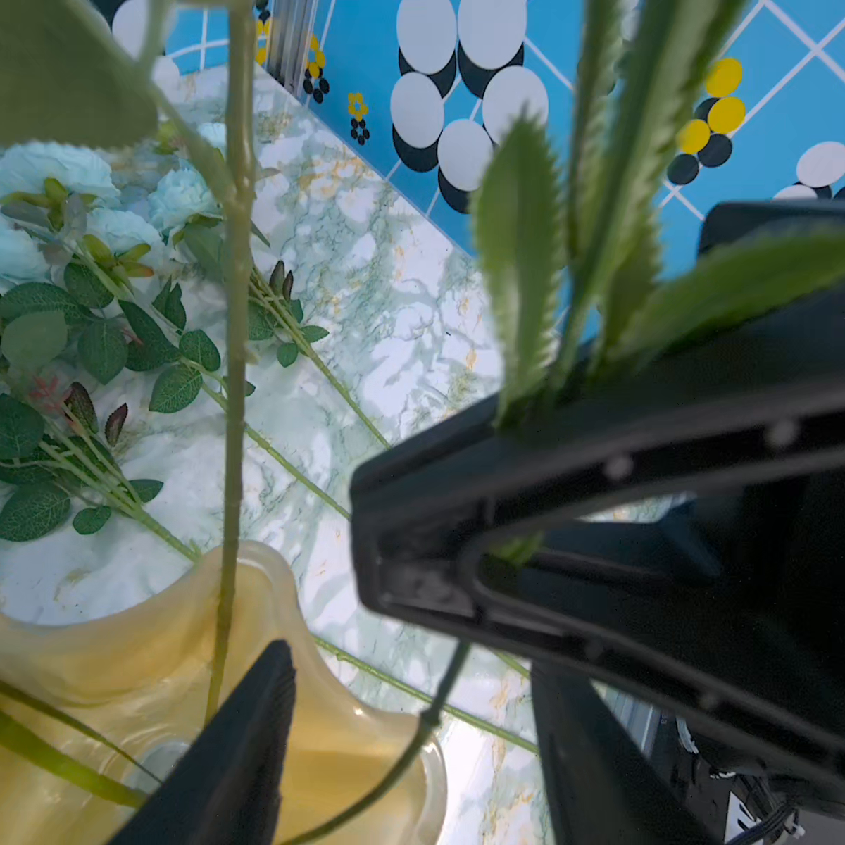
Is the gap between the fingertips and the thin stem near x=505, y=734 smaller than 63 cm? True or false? True
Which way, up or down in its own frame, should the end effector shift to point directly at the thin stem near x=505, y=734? Down
